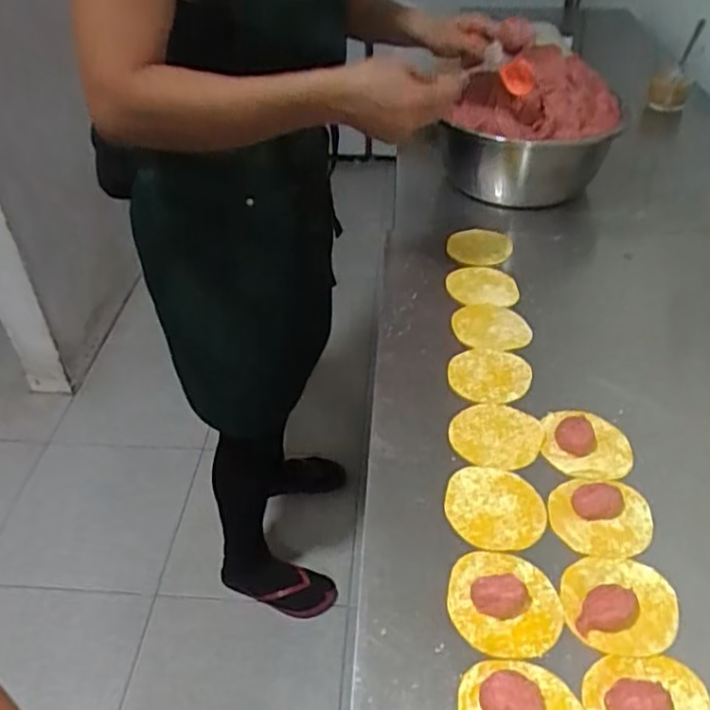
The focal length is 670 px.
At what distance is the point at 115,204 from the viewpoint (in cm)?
164.0

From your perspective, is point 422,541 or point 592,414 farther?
point 592,414

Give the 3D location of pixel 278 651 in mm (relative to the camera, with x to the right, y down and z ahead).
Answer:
(-148, 576, 1308)

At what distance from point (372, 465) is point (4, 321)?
151.8cm

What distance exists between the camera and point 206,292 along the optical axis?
104.1 cm

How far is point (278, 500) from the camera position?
1.577 m

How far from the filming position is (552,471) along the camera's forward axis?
23.71 inches

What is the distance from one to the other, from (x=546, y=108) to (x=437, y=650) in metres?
0.662

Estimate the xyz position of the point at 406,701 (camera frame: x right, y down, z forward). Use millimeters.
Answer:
(35, 235, 458)

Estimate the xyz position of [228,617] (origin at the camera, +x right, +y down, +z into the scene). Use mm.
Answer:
(-256, 531, 1363)

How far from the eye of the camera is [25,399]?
187.5 centimetres

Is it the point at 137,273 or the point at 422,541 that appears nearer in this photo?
the point at 422,541

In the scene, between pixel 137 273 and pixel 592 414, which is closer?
pixel 592 414

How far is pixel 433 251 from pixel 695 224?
1.268 ft

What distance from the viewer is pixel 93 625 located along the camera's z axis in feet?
4.483

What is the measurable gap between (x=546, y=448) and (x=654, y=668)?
204mm

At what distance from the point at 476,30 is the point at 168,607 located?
1199mm

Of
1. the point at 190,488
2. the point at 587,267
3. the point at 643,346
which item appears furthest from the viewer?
the point at 190,488

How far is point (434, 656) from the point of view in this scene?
47.9 centimetres

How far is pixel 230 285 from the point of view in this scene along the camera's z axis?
3.343 ft

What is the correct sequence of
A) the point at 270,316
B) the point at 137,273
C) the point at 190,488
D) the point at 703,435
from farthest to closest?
the point at 137,273
the point at 190,488
the point at 270,316
the point at 703,435

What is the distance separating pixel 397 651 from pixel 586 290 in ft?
1.704

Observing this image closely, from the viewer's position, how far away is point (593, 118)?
90.0 centimetres
